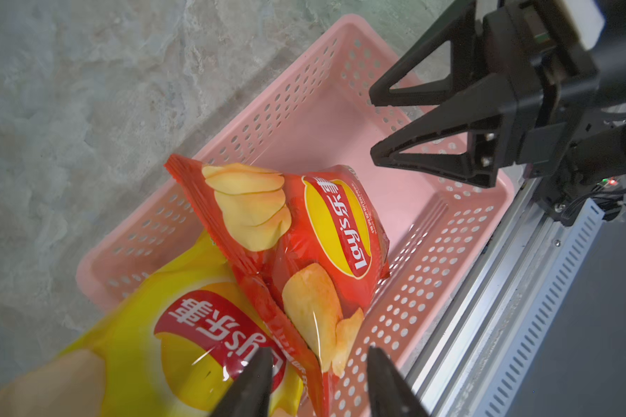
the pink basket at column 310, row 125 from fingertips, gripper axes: left by 13 mm, up by 54 mm, forward by 261 mm
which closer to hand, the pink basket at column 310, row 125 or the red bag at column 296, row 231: the red bag
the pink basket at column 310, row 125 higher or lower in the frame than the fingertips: higher
